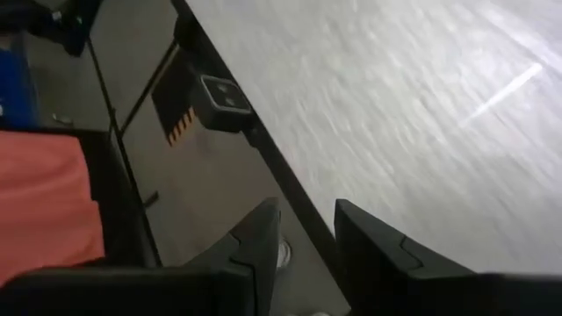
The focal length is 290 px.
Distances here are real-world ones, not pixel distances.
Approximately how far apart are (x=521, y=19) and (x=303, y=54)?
143 millimetres

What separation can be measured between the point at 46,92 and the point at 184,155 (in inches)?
99.30

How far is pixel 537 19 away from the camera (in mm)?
153

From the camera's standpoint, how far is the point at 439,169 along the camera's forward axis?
17.7 centimetres

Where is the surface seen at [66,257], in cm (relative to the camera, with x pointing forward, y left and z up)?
(148.0, 113.2, -51.4)

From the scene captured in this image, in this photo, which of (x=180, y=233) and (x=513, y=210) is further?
(x=180, y=233)

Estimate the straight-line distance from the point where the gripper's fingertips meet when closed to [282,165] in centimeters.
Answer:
14.6

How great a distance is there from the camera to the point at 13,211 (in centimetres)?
148.4

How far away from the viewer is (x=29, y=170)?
1.690 metres

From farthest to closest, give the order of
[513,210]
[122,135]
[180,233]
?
[122,135], [180,233], [513,210]

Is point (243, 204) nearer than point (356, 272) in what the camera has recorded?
No

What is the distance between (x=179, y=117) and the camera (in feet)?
5.911

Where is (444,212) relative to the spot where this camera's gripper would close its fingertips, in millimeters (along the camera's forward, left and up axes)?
(65, -89, -14)

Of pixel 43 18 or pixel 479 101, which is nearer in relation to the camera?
pixel 479 101

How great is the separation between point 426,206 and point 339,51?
0.131 metres

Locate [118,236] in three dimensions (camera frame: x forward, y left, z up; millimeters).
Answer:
(1832, 1061, -498)

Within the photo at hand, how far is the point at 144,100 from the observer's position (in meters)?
2.095

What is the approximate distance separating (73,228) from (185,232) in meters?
0.620

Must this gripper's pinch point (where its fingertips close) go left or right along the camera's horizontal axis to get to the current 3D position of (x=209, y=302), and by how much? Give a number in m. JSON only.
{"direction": "left", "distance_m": 0.020}

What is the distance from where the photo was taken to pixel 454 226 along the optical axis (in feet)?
0.559

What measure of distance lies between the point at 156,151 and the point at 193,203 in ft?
1.777

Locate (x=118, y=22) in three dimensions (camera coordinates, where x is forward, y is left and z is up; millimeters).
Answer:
(2478, 1439, 1204)

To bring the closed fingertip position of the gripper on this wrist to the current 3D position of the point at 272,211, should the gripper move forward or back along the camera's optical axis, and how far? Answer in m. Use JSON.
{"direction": "back", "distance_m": 0.019}

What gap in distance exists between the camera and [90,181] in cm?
198.0

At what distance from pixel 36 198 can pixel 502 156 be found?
6.893 ft

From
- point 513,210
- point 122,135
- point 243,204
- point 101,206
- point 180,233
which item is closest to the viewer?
point 513,210

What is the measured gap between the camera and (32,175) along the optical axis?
1676 mm
